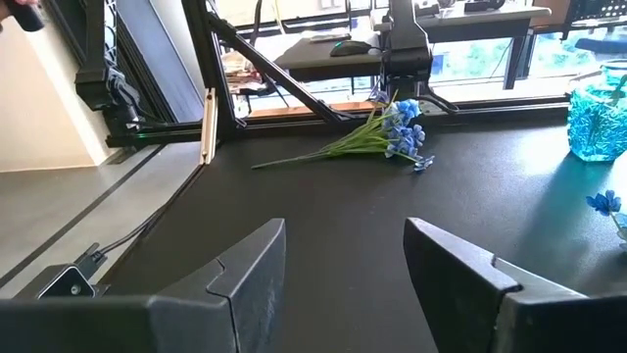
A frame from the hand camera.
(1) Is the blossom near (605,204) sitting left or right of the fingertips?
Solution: right
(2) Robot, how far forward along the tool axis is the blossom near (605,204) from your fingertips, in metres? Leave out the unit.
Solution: 0.197
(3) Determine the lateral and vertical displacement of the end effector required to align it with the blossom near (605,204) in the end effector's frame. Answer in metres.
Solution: right by 0.282; down by 0.083
